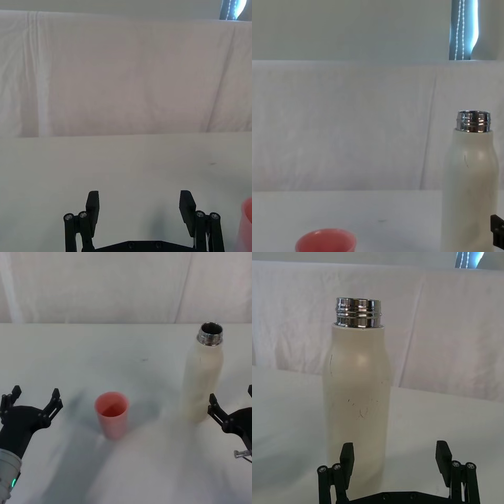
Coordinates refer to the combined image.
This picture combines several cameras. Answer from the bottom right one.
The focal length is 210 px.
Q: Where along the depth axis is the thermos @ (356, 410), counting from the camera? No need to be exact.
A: 19 centimetres.
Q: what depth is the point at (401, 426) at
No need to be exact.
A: 40 centimetres.
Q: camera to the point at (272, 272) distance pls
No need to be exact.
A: 62 centimetres.
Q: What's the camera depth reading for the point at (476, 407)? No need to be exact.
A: 48 centimetres.
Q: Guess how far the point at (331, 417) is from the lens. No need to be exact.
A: 20 centimetres.
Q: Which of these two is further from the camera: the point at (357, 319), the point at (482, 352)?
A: The point at (482, 352).
